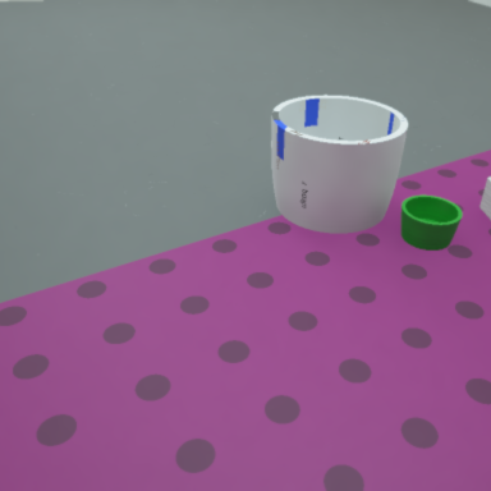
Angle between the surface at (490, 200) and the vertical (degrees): 0°
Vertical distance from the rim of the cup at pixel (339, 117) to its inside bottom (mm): 61 mm
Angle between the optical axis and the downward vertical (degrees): 57°
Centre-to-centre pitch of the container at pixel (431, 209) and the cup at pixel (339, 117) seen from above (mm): 74 mm
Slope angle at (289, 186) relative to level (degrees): 86°
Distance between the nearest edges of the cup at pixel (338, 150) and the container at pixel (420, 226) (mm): 11 mm
